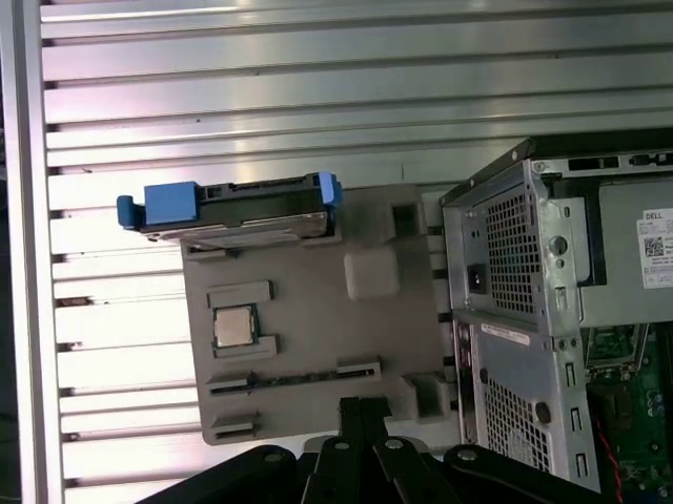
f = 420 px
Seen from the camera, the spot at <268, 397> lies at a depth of 363 millimetres.
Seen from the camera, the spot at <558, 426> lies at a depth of 207 millimetres.
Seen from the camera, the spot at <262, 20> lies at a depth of 387 millimetres.
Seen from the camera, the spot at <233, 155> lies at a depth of 381 millimetres.
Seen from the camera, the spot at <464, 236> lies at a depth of 363 millimetres.
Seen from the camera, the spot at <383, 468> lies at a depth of 103 millimetres.
